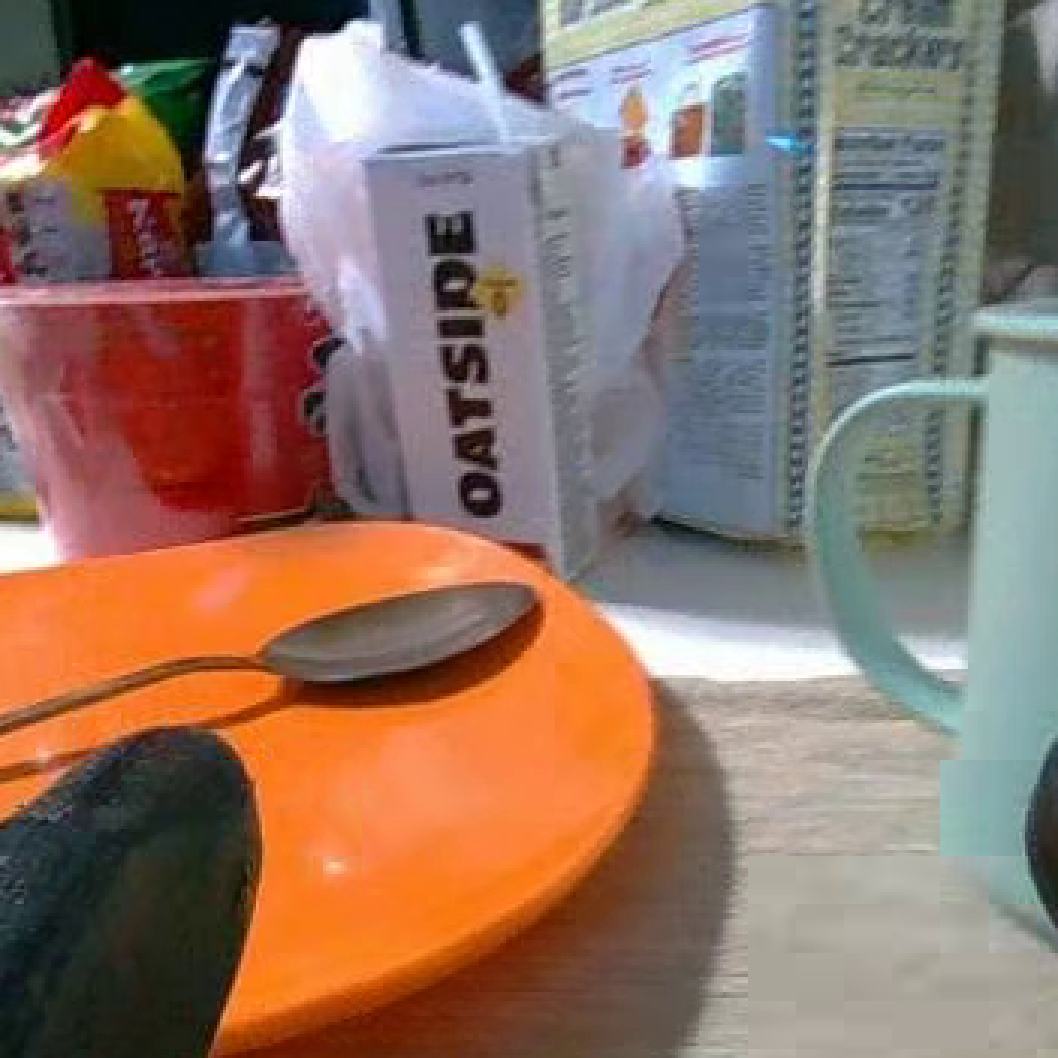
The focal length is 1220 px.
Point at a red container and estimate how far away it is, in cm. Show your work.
Location: (164, 396)
Endpoints: (14, 423), (318, 406)
Span in pixels = √((318 - 14)² + (423 - 406)²) = 304 px
True span ≈ 9.1 cm
Depth = focal length · true span / span in pixels = 1220 · 9.1 / 304 = 36.5 cm
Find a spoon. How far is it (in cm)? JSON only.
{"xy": [417, 628], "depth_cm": 25.5}
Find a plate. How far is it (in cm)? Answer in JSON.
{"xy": [456, 839], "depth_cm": 17.9}
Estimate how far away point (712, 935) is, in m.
0.165
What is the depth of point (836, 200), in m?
0.325
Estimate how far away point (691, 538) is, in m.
0.377
